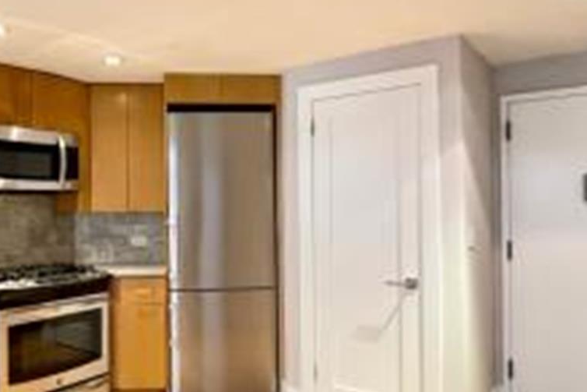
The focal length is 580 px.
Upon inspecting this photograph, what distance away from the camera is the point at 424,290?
3.32 m

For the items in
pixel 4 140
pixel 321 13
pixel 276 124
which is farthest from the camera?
pixel 276 124

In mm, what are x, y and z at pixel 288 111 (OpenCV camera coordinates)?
(-58, -562, 3932)

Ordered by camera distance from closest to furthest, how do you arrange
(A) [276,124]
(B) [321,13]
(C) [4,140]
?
(B) [321,13] < (C) [4,140] < (A) [276,124]

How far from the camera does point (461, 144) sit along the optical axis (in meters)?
3.27

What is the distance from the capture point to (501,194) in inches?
155

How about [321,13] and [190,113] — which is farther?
[190,113]

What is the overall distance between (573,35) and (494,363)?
2.03m

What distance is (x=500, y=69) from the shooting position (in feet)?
13.0

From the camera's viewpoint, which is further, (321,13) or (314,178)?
(314,178)

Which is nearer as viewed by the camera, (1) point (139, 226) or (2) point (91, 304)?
(2) point (91, 304)

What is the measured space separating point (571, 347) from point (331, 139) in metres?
1.90

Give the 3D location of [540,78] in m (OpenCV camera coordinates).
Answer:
(1.48, -0.72, 3.85)

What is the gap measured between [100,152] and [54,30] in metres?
1.28

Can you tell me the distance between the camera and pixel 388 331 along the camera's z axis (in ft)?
11.4

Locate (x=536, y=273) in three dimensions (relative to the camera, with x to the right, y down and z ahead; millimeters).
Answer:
(1465, 483, 3832)

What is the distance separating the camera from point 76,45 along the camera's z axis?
3.11 m

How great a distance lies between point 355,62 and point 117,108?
1.68 m

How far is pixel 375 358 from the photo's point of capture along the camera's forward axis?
3.53 m

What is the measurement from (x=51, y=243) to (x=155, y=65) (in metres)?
1.57

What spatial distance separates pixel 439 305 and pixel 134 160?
2.23 m

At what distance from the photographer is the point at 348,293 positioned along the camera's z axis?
3630mm

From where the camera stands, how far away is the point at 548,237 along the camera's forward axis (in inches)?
149
